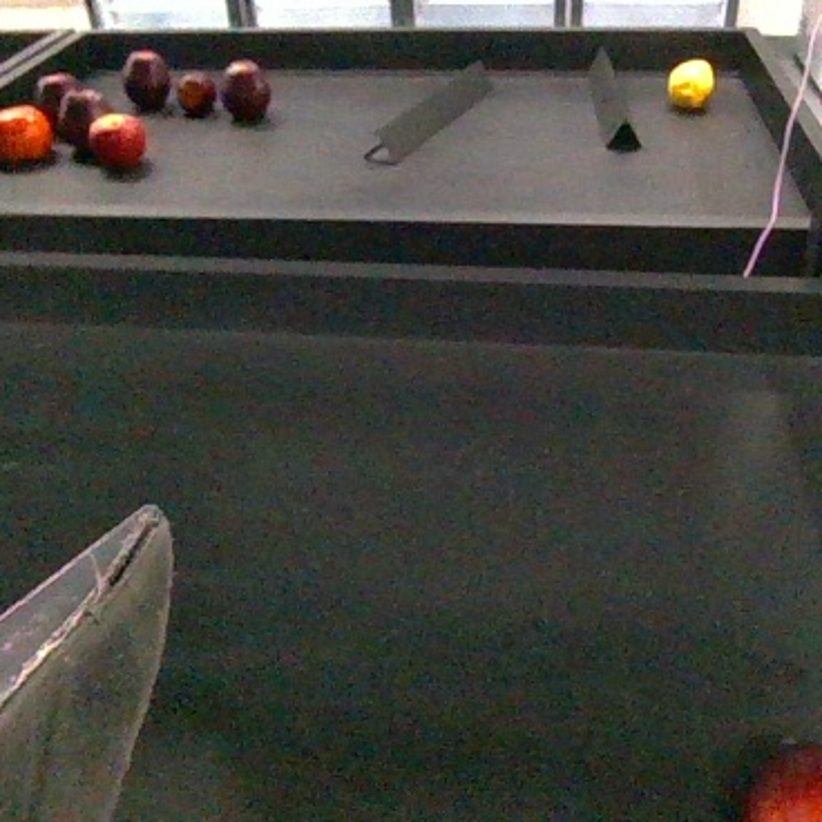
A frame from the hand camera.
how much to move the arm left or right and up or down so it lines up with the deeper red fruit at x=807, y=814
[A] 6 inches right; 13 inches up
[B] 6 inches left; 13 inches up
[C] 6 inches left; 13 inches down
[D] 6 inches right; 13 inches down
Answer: D
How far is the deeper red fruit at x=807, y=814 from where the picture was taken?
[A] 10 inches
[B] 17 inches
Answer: B
